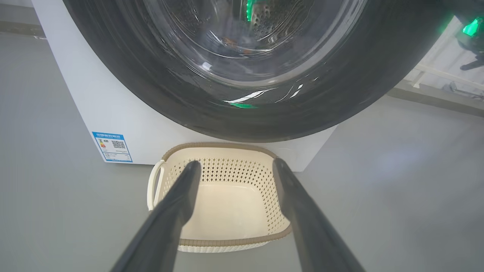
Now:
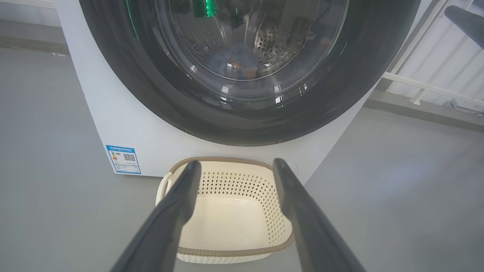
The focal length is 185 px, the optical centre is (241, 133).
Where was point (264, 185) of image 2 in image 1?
[263, 171]
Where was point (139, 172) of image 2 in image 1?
[130, 160]
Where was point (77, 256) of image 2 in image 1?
[67, 249]
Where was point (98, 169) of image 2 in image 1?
[86, 158]
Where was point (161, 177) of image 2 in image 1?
[152, 165]
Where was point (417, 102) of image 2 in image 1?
[417, 85]
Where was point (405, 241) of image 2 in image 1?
[405, 225]
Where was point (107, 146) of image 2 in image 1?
[94, 133]
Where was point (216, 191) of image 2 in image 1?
[212, 178]
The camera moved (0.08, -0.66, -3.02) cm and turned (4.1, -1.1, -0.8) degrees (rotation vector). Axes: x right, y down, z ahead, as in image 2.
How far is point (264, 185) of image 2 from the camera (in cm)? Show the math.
In image 1: (263, 171)
Lens distortion: small
Without the rotation = (263, 171) rotated by (-4.1, 1.1, 0.8) degrees = (266, 185)
Shift in x = 266 - 264 = 2 px, too small to triangulate
Depth ≈ 50.5 cm
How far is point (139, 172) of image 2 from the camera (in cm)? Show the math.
In image 1: (130, 160)
Lens distortion: small
Without the rotation = (130, 160) rotated by (-4.1, 1.1, 0.8) degrees = (133, 172)
Shift in x = 133 - 139 = -6 px, too small to triangulate
Depth ≈ 49.6 cm
